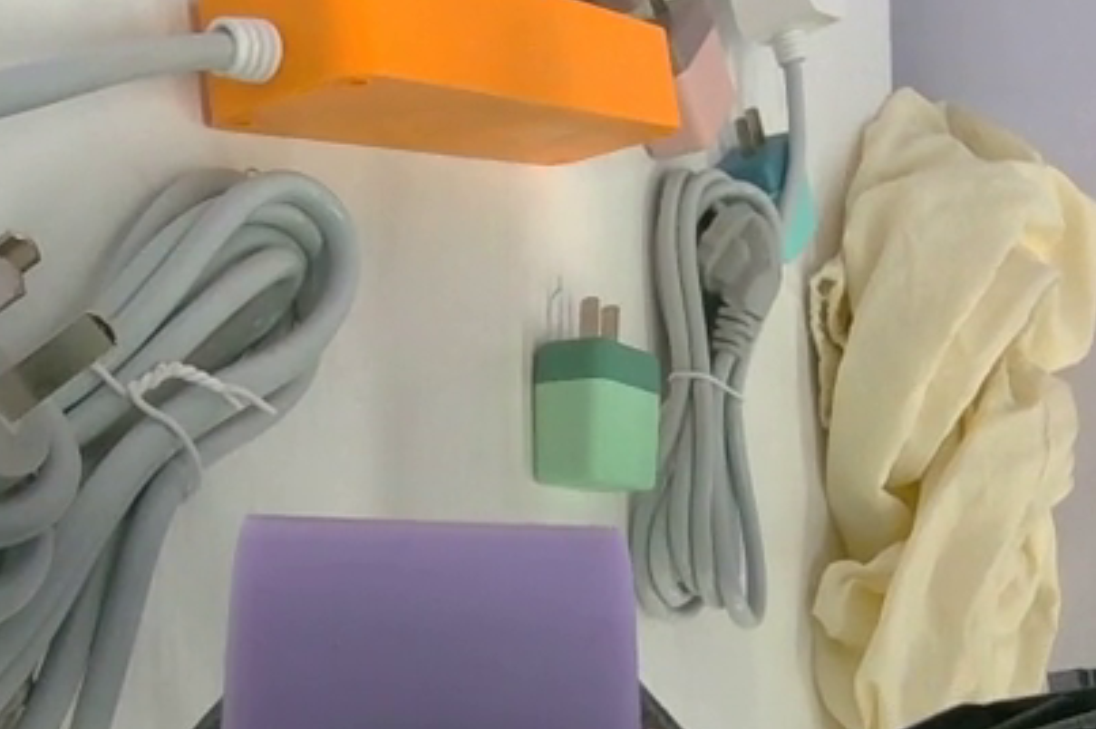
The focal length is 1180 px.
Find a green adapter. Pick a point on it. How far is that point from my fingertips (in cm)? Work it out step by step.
Where the fingertips would meet: at (441, 671), depth ≈ 14.9 cm
Green adapter: at (594, 371), depth ≈ 36.5 cm
Forward = object depth - fingertip depth = 36.5 - 14.9 = 21.6 cm
Right of the fingertips ≈ 4.5 cm
Down from the fingertips ≈ -6.6 cm
Straight-line distance = √(forward² + right² + down²) = √(21.6² + 4.5² + (-6.6)²) = 23.0 cm
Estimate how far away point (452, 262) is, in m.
0.35
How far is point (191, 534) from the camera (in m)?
0.27
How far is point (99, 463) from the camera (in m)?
0.20
